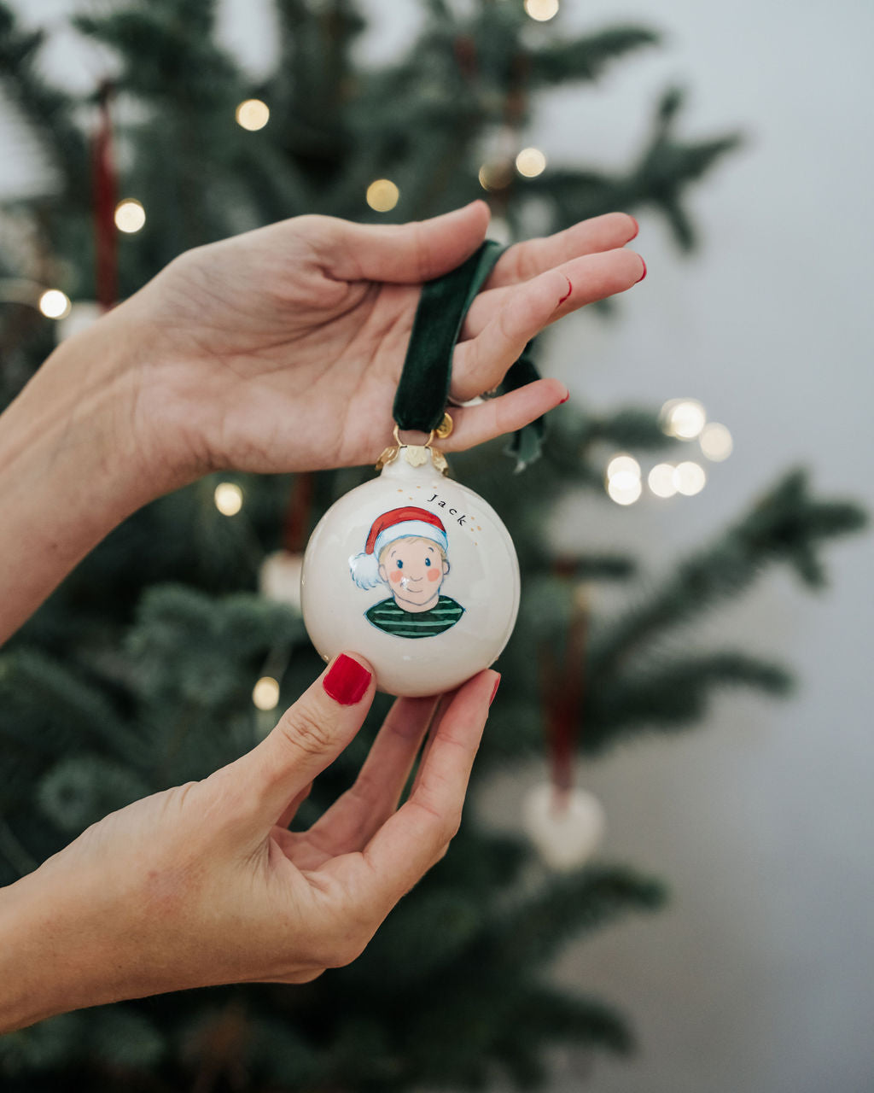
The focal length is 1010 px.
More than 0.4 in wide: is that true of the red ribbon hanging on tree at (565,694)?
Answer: Yes
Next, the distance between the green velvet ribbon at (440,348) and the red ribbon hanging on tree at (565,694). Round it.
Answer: 9 in
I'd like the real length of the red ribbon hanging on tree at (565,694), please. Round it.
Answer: 5 in
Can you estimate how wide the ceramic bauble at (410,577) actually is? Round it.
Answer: 3 in
